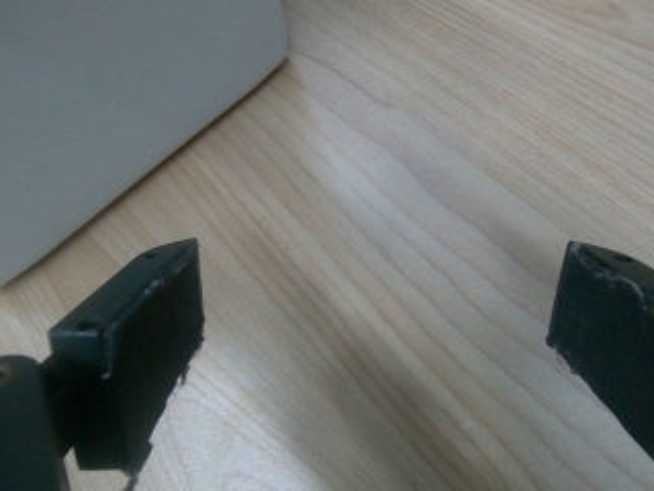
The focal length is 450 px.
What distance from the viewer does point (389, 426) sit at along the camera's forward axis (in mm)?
132

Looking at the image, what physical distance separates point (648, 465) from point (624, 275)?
80 millimetres

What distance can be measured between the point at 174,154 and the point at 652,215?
0.576 feet

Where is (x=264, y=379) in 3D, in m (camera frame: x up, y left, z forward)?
(-0.043, 0.020, 0.142)

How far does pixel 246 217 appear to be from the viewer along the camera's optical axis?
165mm

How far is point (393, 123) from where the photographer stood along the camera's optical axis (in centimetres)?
17.2

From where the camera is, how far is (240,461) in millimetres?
134

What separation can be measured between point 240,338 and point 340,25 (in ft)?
0.461

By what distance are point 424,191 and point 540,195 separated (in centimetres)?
4.0

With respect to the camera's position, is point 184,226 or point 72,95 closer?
point 72,95

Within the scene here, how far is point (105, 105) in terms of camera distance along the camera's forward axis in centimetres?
13.8

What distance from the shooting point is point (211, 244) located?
16.3 cm

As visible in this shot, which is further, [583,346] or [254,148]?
[254,148]

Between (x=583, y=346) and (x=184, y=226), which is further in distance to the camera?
(x=184, y=226)

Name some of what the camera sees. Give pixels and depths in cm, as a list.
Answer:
- box wall (64, 113): 13.0 cm

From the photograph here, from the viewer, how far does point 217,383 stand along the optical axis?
0.471ft

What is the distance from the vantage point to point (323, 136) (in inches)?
6.85

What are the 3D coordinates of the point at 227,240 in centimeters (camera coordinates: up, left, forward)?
(0.2, 3.6, 16.2)
